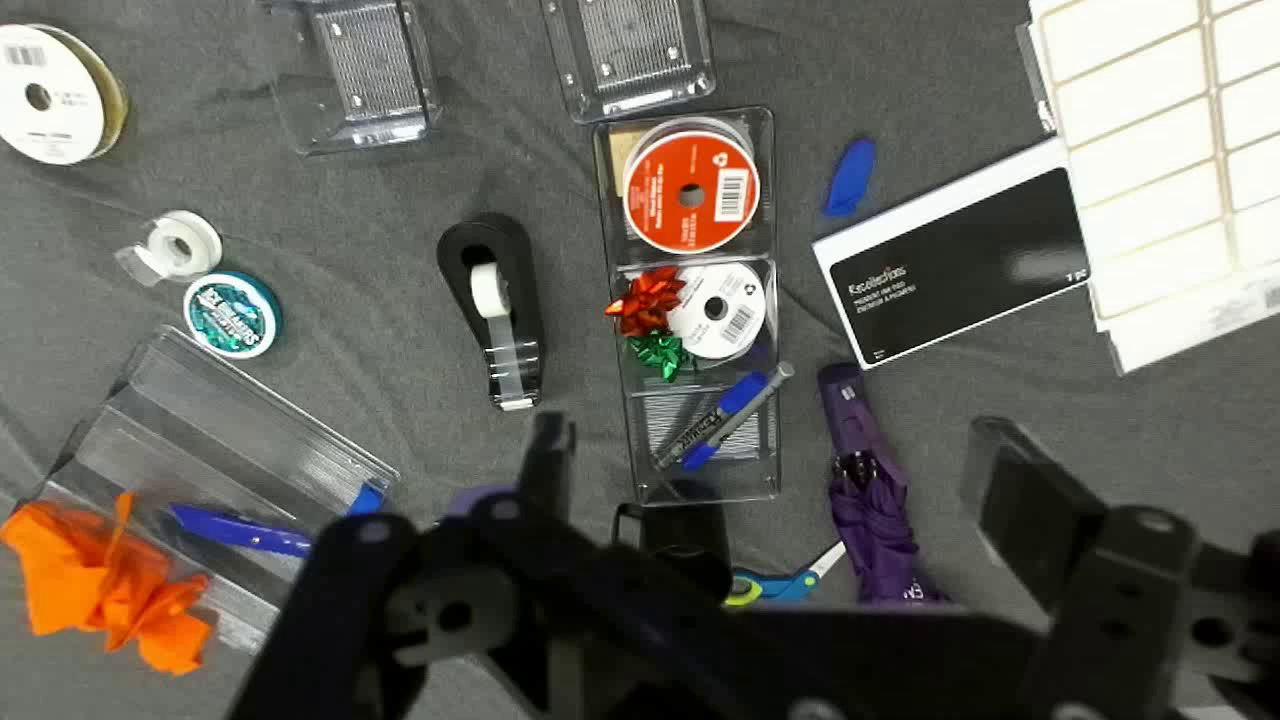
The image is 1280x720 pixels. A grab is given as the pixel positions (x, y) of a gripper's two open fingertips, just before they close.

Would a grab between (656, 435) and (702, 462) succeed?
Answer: No

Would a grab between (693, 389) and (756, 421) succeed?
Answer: Yes

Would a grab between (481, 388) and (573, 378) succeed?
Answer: No

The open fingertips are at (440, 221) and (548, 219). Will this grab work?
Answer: No

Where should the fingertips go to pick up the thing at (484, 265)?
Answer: [[452, 306], [554, 308]]

